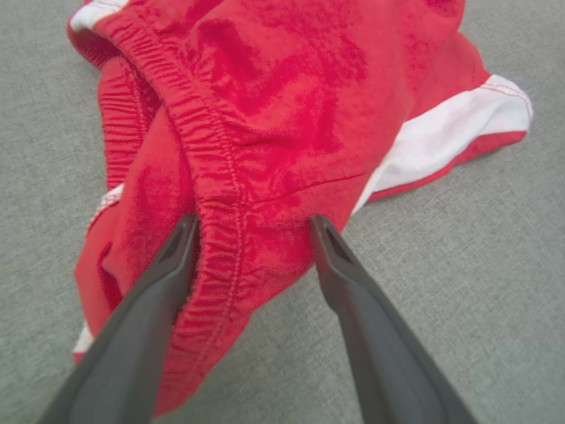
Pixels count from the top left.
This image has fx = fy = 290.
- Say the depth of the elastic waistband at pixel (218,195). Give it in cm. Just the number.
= 9.9
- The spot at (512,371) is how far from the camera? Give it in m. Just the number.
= 0.135
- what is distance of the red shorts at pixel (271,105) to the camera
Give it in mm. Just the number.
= 111
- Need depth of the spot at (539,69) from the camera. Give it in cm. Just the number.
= 20.9
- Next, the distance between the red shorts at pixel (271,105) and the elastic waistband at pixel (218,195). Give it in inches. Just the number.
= 1.6
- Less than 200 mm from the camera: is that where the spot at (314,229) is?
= yes
